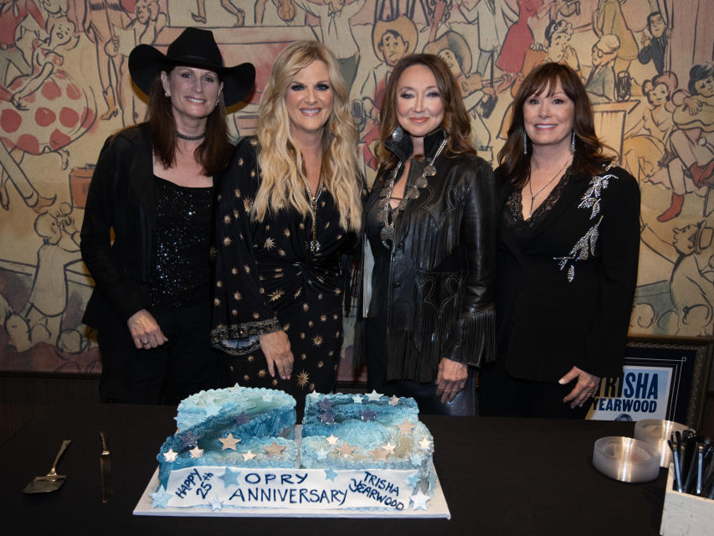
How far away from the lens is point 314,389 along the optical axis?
2.25m

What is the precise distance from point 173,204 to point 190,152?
0.25 m

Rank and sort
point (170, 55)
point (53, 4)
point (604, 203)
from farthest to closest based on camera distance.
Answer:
point (53, 4) → point (170, 55) → point (604, 203)

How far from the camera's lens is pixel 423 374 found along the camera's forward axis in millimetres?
2054

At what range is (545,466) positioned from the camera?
4.58 ft

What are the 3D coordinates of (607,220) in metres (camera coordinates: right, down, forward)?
(0.86, -0.16, 1.97)

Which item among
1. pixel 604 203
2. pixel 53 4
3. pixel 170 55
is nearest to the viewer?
pixel 604 203

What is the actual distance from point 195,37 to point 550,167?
1485 mm

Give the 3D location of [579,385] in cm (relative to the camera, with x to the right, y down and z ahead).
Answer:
(78, 41, 201)

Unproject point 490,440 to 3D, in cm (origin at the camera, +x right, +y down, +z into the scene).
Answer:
(35, 45, 151)

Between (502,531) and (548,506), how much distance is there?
0.50 ft

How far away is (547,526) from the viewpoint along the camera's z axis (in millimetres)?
1173

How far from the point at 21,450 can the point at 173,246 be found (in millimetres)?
971

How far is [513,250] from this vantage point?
6.79 ft

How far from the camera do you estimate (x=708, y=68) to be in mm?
2901

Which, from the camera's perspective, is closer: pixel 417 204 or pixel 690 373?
pixel 417 204

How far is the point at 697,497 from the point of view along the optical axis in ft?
3.72

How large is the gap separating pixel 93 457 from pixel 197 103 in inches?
56.1

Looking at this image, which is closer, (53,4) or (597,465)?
(597,465)

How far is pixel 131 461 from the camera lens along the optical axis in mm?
1373

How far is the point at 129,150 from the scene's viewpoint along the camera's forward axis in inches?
88.7

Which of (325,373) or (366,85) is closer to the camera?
(325,373)

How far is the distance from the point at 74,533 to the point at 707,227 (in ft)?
10.4
